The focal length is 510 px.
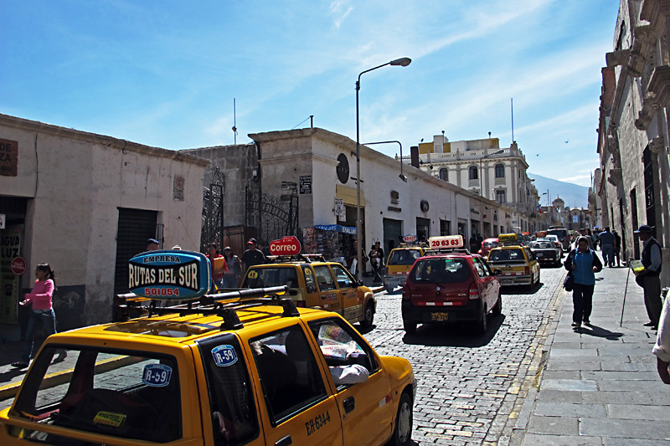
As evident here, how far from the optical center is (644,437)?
15.2ft

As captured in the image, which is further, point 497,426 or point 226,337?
point 497,426

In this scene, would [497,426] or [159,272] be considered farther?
[497,426]

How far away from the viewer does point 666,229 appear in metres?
12.4

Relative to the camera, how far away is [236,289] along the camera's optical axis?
13.4 ft

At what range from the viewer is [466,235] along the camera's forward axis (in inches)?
1802

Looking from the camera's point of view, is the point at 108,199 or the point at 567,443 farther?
the point at 108,199

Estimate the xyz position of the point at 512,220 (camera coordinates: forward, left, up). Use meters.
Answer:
(70.31, -24.37, 0.35)

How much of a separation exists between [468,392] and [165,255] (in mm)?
4593

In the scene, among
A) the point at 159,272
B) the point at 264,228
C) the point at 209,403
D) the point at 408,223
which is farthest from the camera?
the point at 408,223

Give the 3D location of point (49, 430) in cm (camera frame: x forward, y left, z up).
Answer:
(264, 147, -107)

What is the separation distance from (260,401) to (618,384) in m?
5.34

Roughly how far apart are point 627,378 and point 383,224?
21898 millimetres

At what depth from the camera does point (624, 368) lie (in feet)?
22.9

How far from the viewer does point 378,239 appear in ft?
88.5

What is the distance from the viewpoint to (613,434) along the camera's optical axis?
473 centimetres

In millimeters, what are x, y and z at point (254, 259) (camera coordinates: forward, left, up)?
(14969, 2367, -1079)

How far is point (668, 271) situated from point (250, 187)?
1613 centimetres

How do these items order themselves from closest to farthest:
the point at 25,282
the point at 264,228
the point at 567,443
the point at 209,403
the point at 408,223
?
the point at 209,403 < the point at 567,443 < the point at 25,282 < the point at 264,228 < the point at 408,223

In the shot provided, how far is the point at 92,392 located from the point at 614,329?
965 centimetres

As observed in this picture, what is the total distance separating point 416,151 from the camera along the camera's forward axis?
138ft

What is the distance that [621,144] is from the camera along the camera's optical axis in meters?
21.5

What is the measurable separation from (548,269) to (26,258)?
85.0 feet
